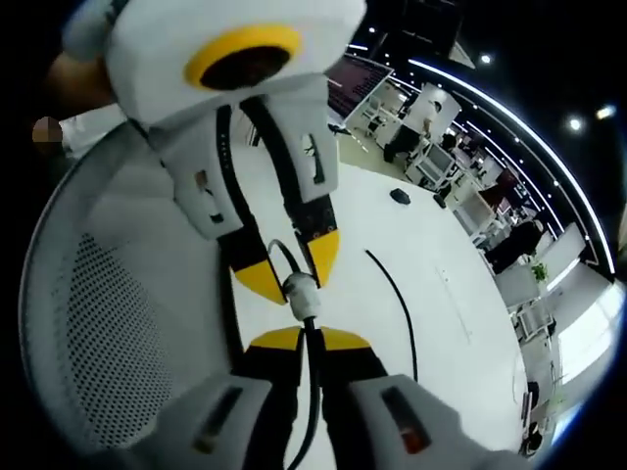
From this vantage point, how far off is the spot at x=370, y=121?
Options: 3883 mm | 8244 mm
3883 mm
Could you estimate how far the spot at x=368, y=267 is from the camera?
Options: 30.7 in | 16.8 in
16.8 in
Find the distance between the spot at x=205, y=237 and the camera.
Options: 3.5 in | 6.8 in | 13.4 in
3.5 in
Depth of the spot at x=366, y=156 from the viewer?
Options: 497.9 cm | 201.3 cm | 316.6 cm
316.6 cm
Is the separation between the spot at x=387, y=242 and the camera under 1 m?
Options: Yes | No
Yes
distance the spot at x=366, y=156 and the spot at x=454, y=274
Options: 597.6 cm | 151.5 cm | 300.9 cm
300.9 cm
